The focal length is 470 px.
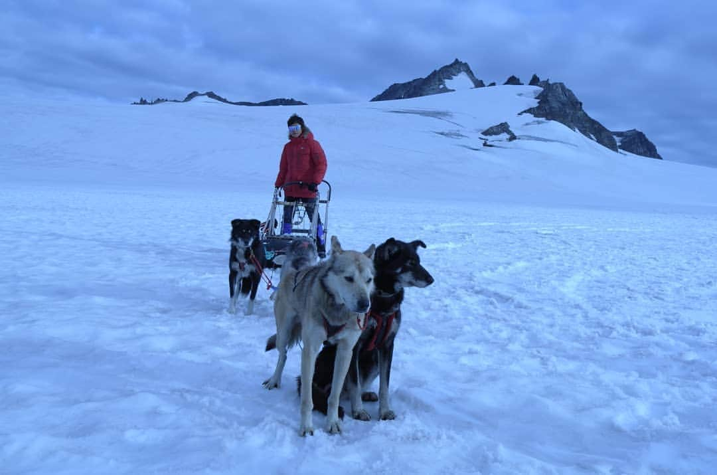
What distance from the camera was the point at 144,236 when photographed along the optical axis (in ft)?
30.9

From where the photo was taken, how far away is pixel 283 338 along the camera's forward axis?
3252 millimetres

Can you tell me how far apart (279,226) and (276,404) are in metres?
5.66

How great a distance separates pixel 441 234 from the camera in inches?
459

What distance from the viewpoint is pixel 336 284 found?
2.73 m

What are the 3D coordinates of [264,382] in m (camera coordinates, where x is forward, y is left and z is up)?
(3.26, 0.66, -1.02)

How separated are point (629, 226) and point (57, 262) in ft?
52.8

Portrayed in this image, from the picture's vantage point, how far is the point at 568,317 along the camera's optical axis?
5.02 meters

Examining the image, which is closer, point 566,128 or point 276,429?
point 276,429

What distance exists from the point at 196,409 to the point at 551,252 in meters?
8.29

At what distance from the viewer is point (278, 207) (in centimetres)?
1191

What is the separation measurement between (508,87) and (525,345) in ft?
244

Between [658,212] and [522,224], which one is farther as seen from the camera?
[658,212]

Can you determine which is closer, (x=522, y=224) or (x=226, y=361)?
(x=226, y=361)

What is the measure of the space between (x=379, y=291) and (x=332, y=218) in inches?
428

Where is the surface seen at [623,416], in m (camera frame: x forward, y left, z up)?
(2.93, -1.67, -1.12)

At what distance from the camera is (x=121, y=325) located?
4.23m

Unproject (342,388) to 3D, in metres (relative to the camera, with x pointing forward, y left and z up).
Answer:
(3.08, 0.10, -1.00)

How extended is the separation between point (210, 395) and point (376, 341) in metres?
1.13

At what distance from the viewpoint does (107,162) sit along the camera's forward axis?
28.2 meters

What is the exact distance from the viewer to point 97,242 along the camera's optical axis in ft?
27.7

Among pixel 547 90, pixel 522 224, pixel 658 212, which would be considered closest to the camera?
pixel 522 224

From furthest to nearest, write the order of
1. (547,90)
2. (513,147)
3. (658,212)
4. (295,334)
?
(547,90)
(513,147)
(658,212)
(295,334)
